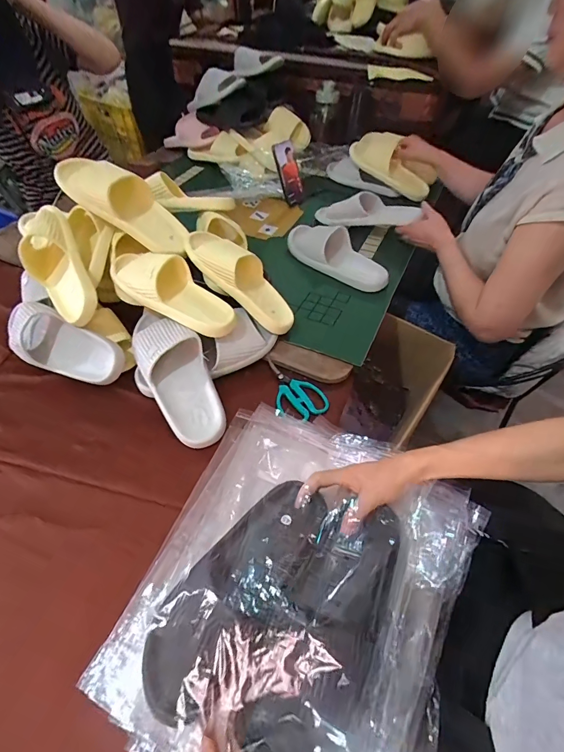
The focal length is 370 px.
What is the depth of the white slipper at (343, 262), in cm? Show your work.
Edges: (290, 231), (388, 278)
Physical size parallel to the image plane ≈ 25.4 cm
Size in the image = √((388 - 290)² + (278 - 231)²) = 109 px
Depth = focal length × physical size / size in the image = 370 × 25.4 / 109 = 86.2 cm
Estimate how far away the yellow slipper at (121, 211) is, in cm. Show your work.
Edges: (55, 166), (185, 250)
Physical size parallel to the image plane ≈ 28.7 cm
Size in the image = √((185 - 55)² + (250 - 166)²) = 155 px
Depth = focal length × physical size / size in the image = 370 × 28.7 / 155 = 68.5 cm
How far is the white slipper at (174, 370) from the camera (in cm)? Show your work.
Edges: (147, 309), (194, 449)
Physical size parallel to the image plane ≈ 24.5 cm
Size in the image = √((194 - 147)² + (449 - 309)²) = 148 px
Depth = focal length × physical size / size in the image = 370 × 24.5 / 148 = 61.2 cm
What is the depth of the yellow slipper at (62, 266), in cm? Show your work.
Edges: (33, 213), (78, 327)
Physical size parallel to the image plane ≈ 21.8 cm
Size in the image = √((78 - 33)² + (327 - 213)²) = 123 px
Depth = focal length × physical size / size in the image = 370 × 21.8 / 123 = 65.6 cm
